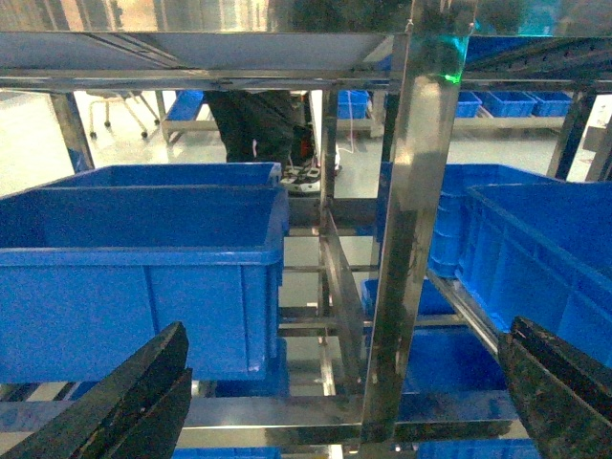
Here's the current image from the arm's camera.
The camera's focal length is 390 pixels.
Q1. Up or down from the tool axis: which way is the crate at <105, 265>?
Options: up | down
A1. down

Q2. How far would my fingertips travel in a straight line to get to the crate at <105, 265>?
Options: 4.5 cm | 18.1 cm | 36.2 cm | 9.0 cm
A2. 36.2 cm

